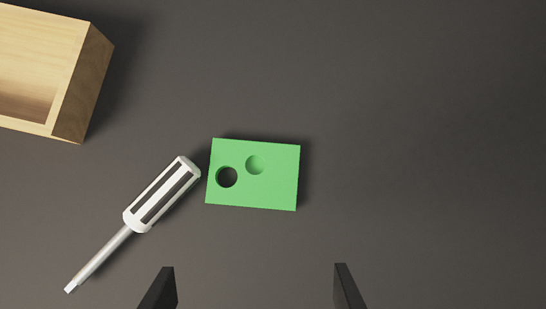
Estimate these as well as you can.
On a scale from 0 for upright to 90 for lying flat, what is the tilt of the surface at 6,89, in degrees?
90
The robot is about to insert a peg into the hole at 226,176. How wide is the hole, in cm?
2
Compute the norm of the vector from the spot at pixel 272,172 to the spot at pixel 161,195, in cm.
9
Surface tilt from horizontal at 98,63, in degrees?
90
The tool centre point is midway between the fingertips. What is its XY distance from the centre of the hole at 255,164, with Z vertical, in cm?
7
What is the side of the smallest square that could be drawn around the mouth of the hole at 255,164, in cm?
2
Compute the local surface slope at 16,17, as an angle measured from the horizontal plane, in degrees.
90
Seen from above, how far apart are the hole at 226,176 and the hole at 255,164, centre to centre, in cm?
3
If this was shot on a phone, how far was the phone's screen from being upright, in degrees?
81
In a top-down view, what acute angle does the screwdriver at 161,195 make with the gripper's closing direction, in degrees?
46
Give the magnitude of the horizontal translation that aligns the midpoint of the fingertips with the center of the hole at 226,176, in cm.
7
